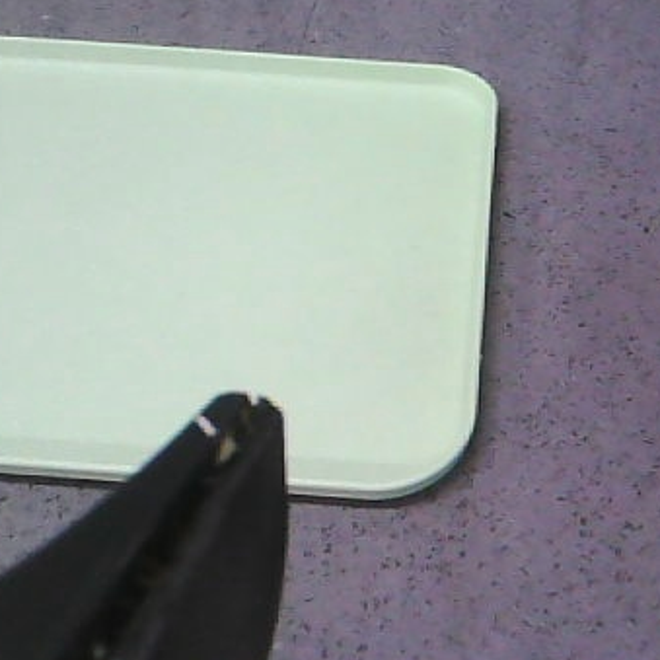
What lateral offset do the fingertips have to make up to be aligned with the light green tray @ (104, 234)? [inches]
It comes to 6.4 in to the left.
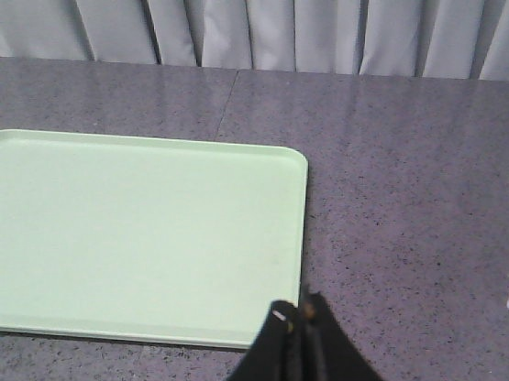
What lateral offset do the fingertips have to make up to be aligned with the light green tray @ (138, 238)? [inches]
It comes to 5.6 in to the left.
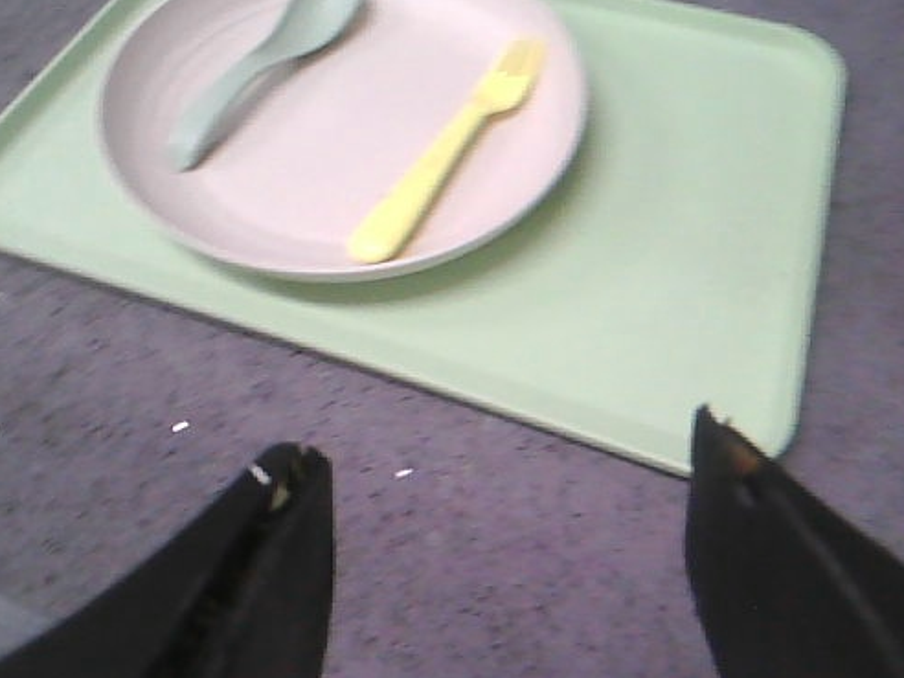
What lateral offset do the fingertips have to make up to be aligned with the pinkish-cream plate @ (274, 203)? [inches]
It comes to 4.0 in to the left.
